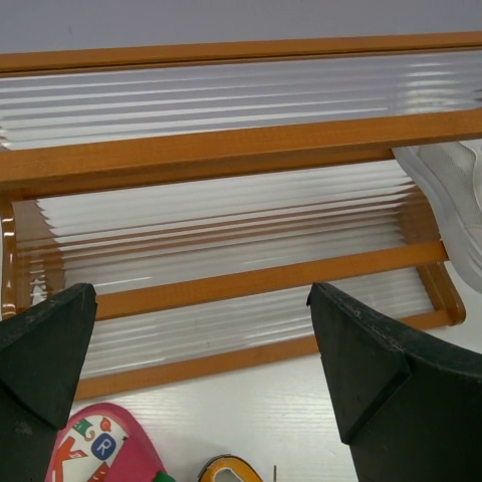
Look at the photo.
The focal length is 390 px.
Which of the white sneaker at (477, 183) or the orange shoe at (225, 467) would come nearer the other if slid leftward in the camera's view?
the white sneaker
Cropping steadily from the left border, which object starts losing pixels first: the white sneaker at (477, 183) or the orange shoe at (225, 467)?
the orange shoe
